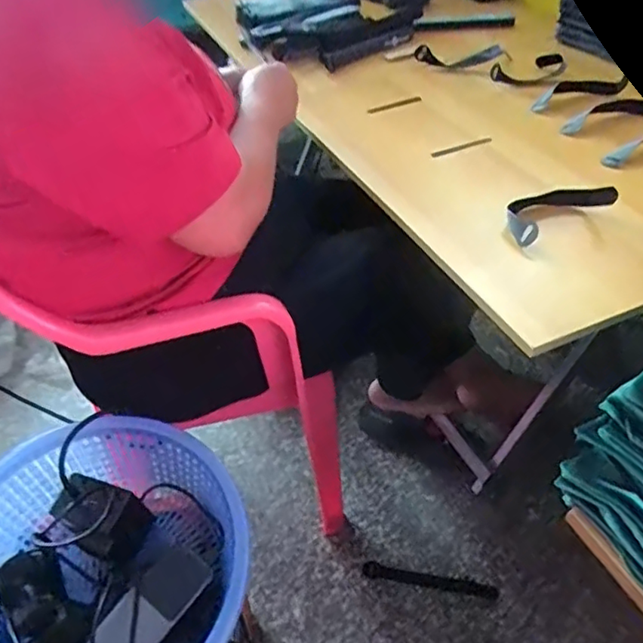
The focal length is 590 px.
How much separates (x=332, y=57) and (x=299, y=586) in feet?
2.81

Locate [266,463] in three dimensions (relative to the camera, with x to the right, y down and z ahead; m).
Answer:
(-0.100, 0.255, 1.062)

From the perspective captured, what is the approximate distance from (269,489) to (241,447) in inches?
4.13

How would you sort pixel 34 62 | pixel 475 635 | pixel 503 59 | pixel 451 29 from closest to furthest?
pixel 34 62, pixel 475 635, pixel 503 59, pixel 451 29

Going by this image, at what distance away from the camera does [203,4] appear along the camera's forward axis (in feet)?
4.18

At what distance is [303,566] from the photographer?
3.010 feet

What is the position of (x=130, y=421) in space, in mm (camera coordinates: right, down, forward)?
(-190, 100, 591)

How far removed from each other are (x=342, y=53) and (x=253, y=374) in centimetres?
61.2

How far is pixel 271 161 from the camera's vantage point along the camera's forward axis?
0.65m

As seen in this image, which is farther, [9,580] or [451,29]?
[451,29]

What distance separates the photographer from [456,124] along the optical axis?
0.83m

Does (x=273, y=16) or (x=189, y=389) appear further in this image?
(x=273, y=16)

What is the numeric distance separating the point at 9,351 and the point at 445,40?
3.483 ft

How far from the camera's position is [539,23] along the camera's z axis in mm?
1128

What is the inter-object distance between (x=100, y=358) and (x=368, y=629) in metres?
0.56

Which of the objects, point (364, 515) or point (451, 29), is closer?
point (364, 515)

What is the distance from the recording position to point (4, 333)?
122.5 centimetres

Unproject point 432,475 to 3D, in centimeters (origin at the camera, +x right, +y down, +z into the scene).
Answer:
(19.0, 26.4, 101.7)

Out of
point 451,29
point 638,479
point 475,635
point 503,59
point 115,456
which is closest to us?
point 638,479

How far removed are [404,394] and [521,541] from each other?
0.29 metres

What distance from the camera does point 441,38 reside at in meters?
1.07

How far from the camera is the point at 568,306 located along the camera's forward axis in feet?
1.80

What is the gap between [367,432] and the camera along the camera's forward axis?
3.571 ft
